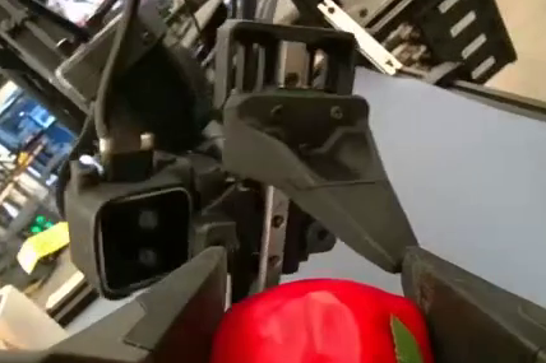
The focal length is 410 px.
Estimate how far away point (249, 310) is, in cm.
9.2
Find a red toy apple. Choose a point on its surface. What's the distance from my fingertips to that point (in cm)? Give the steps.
Where the fingertips would meet: at (314, 271), depth ≈ 11.0 cm
Red toy apple: at (310, 357), depth ≈ 8.1 cm
Ahead = object depth - fingertip depth = 8.1 - 11.0 = -2.9 cm
Right of the fingertips ≈ -0.3 cm
Down from the fingertips ≈ 1.2 cm
Total distance = √(ahead² + right² + down²) = √((-2.9)² + (-0.3)² + 1.2²) = 3.2 cm
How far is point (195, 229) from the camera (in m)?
0.19
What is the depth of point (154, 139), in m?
0.23
